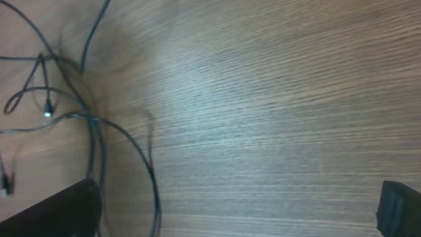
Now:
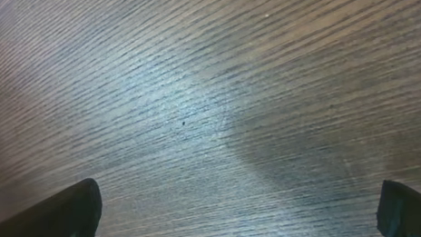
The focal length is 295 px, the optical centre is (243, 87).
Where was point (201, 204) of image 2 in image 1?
[238, 174]
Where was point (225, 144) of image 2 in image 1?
[259, 143]
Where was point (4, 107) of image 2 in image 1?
[131, 94]
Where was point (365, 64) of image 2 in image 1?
[338, 116]
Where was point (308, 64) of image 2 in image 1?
[311, 110]
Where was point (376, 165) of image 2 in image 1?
[334, 169]
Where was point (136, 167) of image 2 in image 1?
[205, 146]
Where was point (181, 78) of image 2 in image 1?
[243, 102]
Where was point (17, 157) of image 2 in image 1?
[131, 125]
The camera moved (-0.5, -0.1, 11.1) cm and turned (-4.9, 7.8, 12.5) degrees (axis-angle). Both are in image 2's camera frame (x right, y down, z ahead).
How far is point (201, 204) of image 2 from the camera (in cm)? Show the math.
Match in image 1: (238, 174)
Lens distortion: small
Corrected for the turn = (238, 174) rotated by (4.9, -7.8, -12.5) degrees = (214, 151)
Shift in y = 151 - 204 = -53 px
Pixels from centre = 151 - 87 = 64 px
Depth = (focal length * move down - pixels from centre * move ahead) / shift = (295 * (-0.1) - 64 * 11.1) / (-53) = (-29.5 - 710.4) / (-53) = -739.9 / (-53) = 14.0 cm
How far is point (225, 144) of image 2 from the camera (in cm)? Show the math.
Match in image 1: (259, 143)
Lens distortion: small
Corrected for the turn = (259, 143) rotated by (4.9, -7.8, -12.5) degrees = (228, 117)
Shift in y = 117 - 144 = -27 px
Pixels from centre = 117 - 87 = 30 px
Depth = (focal length * move down - pixels from centre * move ahead) / shift = (295 * (-0.1) - 30 * 11.1) / (-27) = (-29.5 - 333) / (-27) = -362.5 / (-27) = 13.4 cm
